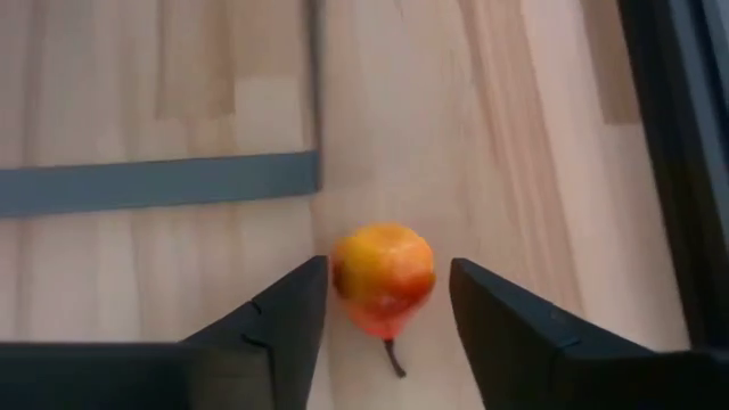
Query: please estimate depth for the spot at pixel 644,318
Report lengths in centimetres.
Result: I'd estimate 13.3 cm.
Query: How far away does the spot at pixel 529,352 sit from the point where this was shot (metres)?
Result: Looks like 0.066 m.
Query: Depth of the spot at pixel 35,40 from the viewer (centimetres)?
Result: That's 12.4 cm.
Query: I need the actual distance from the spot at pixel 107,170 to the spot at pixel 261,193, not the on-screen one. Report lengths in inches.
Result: Somewhere around 2.0 in.
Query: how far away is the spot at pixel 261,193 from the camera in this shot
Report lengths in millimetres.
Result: The depth is 124 mm.
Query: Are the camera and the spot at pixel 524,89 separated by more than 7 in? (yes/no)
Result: No.
